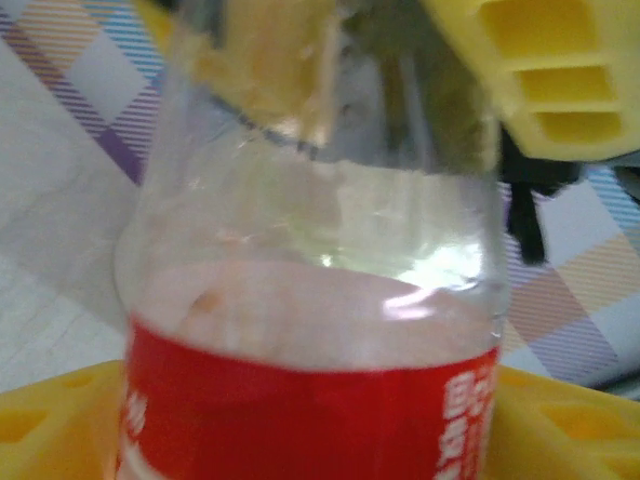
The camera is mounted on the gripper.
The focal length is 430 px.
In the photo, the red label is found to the left of the gripper.
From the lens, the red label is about 6.2 centimeters away.
